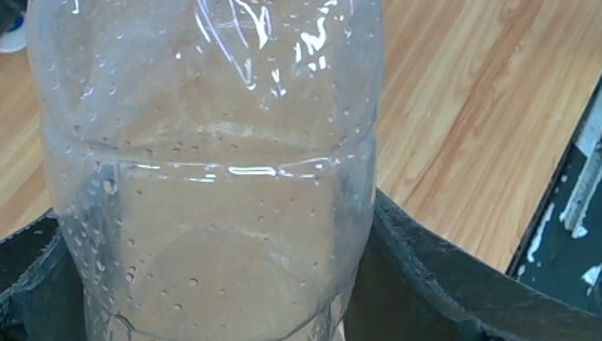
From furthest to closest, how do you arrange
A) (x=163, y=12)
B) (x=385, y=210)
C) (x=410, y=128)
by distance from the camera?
(x=410, y=128) > (x=385, y=210) > (x=163, y=12)

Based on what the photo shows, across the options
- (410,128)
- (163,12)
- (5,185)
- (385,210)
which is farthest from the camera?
(410,128)

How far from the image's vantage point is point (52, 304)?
0.090m

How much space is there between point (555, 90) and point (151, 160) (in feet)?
1.407

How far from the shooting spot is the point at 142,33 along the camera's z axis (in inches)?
2.84

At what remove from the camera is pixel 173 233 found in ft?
0.259

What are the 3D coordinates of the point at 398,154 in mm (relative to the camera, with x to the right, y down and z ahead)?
(61, -11, 424)

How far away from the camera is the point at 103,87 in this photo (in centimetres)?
7.4

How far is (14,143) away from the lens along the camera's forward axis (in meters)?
0.399

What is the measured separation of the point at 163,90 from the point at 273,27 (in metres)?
0.015

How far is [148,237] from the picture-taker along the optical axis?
79 millimetres

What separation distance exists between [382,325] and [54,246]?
5.3cm

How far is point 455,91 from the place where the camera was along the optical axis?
0.447 meters

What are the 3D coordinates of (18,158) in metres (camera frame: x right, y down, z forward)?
(-0.180, -0.007, 0.395)

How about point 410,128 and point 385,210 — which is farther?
point 410,128

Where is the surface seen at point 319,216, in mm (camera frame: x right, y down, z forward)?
(2, 6, 83)

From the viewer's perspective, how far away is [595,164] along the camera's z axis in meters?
0.436

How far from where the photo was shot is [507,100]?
44.9cm

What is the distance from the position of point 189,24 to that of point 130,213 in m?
0.024

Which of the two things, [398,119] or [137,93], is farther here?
[398,119]

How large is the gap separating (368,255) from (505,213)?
32.1 cm

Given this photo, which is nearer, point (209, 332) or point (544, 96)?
point (209, 332)
